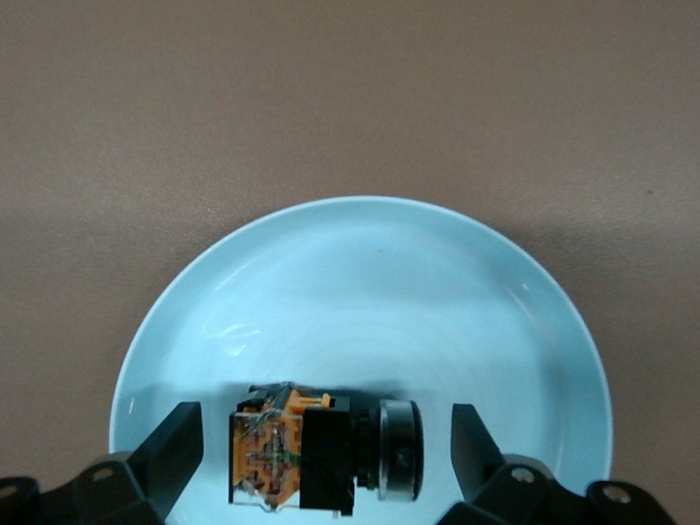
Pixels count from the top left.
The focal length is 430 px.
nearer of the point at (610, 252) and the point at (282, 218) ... The point at (282, 218).
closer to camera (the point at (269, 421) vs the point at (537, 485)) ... The point at (537, 485).
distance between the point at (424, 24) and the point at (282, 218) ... 96 mm.
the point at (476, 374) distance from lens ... 169 mm.
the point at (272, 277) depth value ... 161 mm.
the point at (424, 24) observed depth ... 166 mm.
